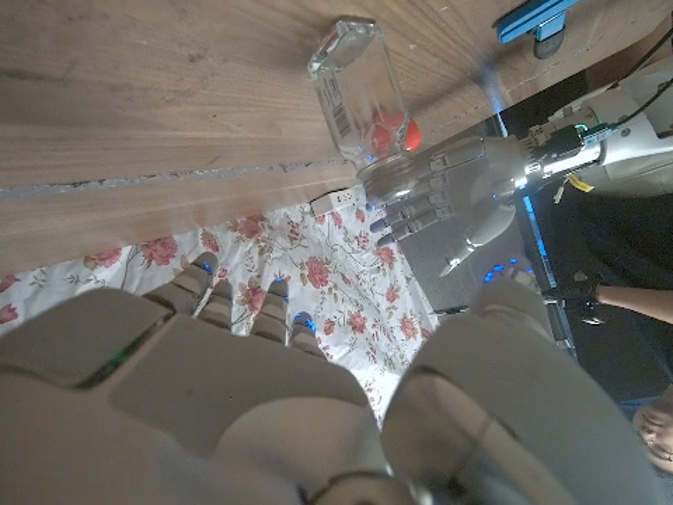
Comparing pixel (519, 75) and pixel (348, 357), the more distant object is pixel (348, 357).
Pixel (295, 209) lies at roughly 0.84 meters from the camera.
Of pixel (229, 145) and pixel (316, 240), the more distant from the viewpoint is pixel (316, 240).
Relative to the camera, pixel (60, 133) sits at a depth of 0.16 meters.
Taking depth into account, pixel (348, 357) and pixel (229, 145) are 0.61 meters apart.
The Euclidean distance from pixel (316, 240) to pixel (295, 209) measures 0.10 meters.
